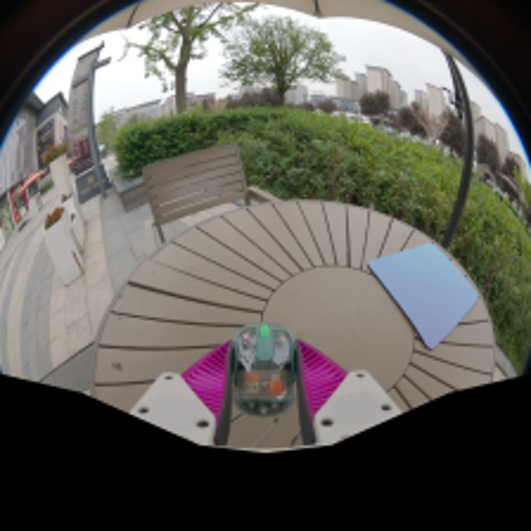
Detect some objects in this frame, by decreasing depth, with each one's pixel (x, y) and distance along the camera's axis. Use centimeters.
1. brown slatted chair: [181, 186], 84.2 cm
2. blue folder: [423, 280], 32.1 cm

